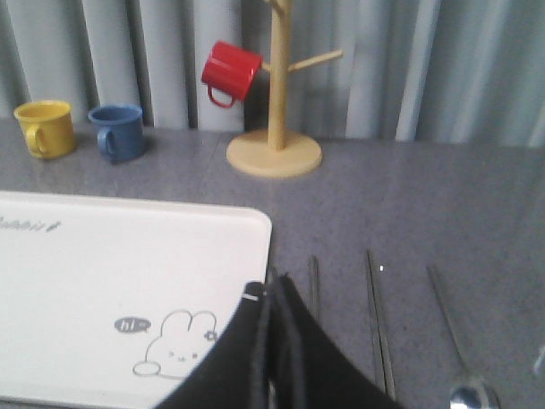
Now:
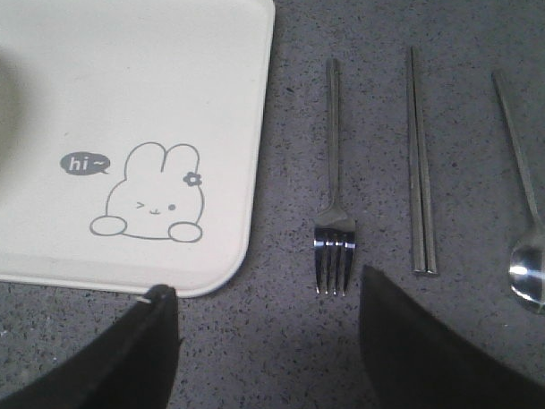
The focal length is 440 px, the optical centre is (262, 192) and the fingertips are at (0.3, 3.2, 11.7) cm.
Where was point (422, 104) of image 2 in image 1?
[378, 286]
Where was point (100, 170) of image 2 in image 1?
[143, 329]
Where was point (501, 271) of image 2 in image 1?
[446, 406]
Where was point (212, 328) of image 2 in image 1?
out of view
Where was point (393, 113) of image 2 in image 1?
[357, 292]
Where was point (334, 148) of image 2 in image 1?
[315, 315]
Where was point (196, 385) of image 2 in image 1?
out of view
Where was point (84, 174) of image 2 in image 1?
[131, 332]
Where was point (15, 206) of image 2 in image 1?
[78, 354]
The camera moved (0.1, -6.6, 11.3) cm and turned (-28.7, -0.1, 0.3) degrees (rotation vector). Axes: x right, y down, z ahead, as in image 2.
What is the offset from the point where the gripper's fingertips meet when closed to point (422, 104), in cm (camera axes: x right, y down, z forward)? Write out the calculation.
Match in image 1: (378, 286)
Lens distortion: small
With the camera's turn undone = (378, 286) rotated by (28.7, 0.1, -0.3) degrees = (381, 60)
Shift in y = 60 - 104 = -44 px
Pixels from centre = 60 - 192 = -132 px
Depth = (focal length * move down - pixels from centre * move ahead) / shift = (440 * (-6.6) - (-132) * 11.3) / (-44) = (-2904 - (-1491.6)) / (-44) = -1412.4 / (-44) = 32.1 cm
Right of the camera = (x - centre x) * depth / focal length = (422 - 262) * 32.1 / 440 = 11.7 cm
Down from the camera = (y - centre y) * depth / focal length = (104 - 192) * 32.1 / 440 = -6.4 cm
Offset = (right, down, depth) - fingertips = (11.7, -6.4, 32.1) - (0.3, 3.2, 11.7) = (11.4, -9.6, 20.4) cm
Would the fingertips close on that exact spot? no
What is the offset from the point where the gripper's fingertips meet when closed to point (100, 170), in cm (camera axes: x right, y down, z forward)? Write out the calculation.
Match in image 1: (143, 329)
Lens distortion: small
With the camera's turn undone = (143, 329) rotated by (28.7, 0.1, -0.3) degrees = (147, 104)
Shift in y = 104 - 170 = -66 px
Pixels from centre = 104 - 192 = -88 px
Depth = (focal length * move down - pixels from centre * move ahead) / shift = (440 * (-6.6) - (-88) * 11.3) / (-66) = (-2904 - (-994.4)) / (-66) = -1909.6 / (-66) = 28.9 cm
Right of the camera = (x - centre x) * depth / focal length = (100 - 262) * 28.9 / 440 = -10.6 cm
Down from the camera = (y - centre y) * depth / focal length = (170 - 192) * 28.9 / 440 = -1.4 cm
Offset = (right, down, depth) - fingertips = (-10.6, -1.4, 28.9) - (0.3, 3.2, 11.7) = (-10.9, -4.6, 17.2) cm
Would the fingertips close on that exact spot? no
